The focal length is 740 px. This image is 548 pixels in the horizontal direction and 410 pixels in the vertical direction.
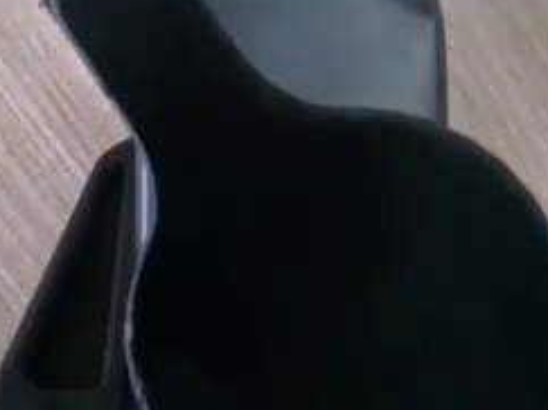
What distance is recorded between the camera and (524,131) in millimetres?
258

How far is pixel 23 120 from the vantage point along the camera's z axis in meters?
0.218

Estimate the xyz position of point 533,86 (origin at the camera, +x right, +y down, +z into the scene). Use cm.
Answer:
(8.6, -4.0, 25.7)

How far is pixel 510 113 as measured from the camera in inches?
10.09

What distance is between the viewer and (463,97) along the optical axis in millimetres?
251

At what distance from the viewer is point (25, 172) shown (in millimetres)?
220

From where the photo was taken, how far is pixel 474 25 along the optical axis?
0.815 ft

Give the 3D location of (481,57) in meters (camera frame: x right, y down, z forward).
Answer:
(0.068, -0.049, 0.251)

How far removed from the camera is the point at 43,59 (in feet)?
0.711

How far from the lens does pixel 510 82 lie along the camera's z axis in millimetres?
255

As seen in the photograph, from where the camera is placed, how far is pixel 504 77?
254 millimetres
